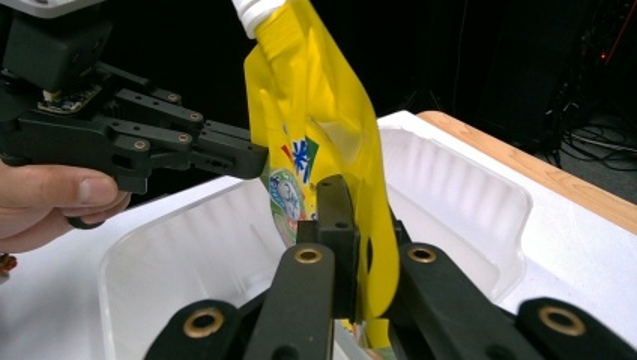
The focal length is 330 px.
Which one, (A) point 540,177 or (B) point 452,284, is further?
(A) point 540,177

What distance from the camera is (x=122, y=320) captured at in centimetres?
16.6

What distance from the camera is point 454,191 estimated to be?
0.244 metres

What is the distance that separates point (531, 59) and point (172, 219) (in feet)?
4.745

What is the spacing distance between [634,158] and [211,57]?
1718 mm

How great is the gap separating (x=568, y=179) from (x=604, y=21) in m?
1.491

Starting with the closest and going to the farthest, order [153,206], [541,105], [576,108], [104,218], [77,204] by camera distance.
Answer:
1. [77,204]
2. [104,218]
3. [153,206]
4. [541,105]
5. [576,108]

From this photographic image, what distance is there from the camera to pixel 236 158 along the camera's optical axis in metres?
0.182

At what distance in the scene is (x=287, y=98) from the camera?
12.5cm

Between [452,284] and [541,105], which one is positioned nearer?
[452,284]

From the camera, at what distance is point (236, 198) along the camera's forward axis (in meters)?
0.226

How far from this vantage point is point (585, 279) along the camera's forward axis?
0.822 feet

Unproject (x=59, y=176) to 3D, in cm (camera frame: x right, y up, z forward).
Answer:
(-12.6, 0.2, 15.8)

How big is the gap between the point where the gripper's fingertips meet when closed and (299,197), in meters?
0.039

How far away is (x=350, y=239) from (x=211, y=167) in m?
0.125

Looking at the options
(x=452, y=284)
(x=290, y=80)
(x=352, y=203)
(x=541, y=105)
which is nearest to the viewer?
(x=452, y=284)

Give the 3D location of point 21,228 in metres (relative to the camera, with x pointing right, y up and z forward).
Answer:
(-0.167, -0.027, 0.184)

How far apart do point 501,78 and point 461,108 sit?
0.656 feet

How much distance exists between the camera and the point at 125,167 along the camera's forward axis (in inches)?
6.49

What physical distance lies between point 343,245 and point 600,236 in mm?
315

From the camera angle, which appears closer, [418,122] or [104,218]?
[104,218]

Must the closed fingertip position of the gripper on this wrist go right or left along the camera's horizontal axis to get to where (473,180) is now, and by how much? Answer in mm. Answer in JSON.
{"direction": "right", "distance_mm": 101}

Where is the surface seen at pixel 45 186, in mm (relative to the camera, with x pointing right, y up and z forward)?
(-131, -3, 156)

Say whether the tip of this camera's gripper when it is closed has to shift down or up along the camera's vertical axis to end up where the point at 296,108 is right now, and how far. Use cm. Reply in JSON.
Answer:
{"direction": "up", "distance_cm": 3.5}

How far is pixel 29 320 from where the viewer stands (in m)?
0.252

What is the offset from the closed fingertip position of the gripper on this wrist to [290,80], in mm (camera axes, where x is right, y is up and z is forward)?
(-19, 45, 6)

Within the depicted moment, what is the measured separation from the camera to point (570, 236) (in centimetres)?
28.4
